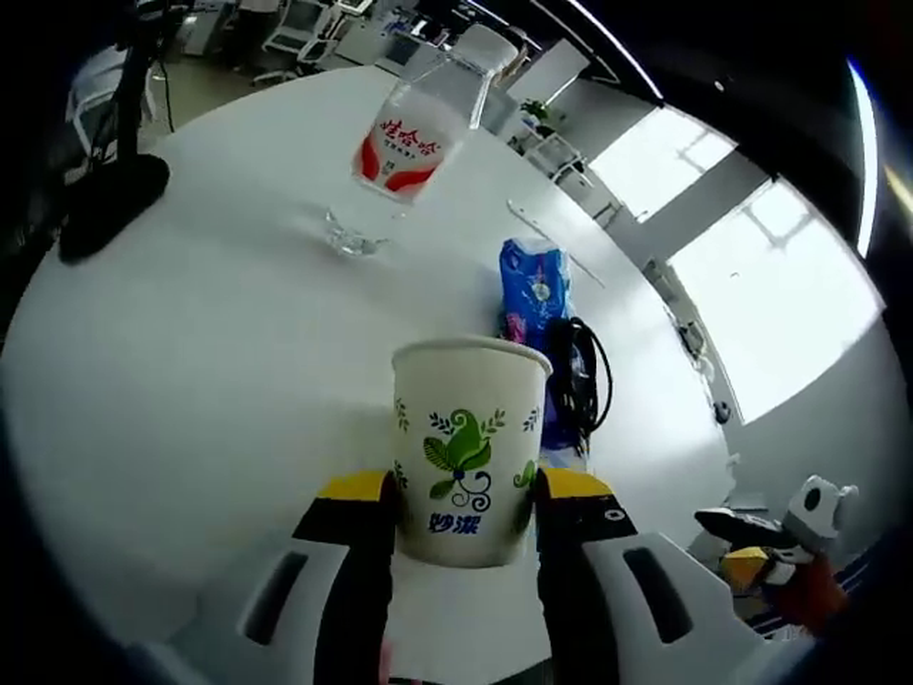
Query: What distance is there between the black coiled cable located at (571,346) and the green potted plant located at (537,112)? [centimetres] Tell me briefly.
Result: Around 373.9 cm, point to point.
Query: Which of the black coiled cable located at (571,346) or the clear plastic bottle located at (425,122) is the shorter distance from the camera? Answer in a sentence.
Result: That's the clear plastic bottle.
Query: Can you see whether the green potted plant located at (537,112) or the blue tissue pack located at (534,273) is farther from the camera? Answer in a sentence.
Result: The green potted plant lies farther out.
